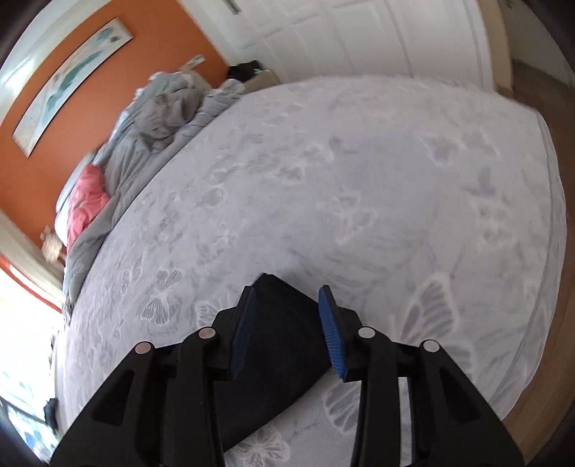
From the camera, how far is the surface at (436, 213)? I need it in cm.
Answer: It's roughly 19.3 cm from the lens.
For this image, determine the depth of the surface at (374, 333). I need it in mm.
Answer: Depth: 73 mm.
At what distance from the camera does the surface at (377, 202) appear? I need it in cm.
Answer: The surface at (377, 202) sits about 23.9 cm away.
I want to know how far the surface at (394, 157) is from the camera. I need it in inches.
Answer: 10.4 in, roughly.
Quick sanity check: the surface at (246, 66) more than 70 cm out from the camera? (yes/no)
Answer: yes
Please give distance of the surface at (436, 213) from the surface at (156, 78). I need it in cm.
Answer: Close to 199.9 cm.
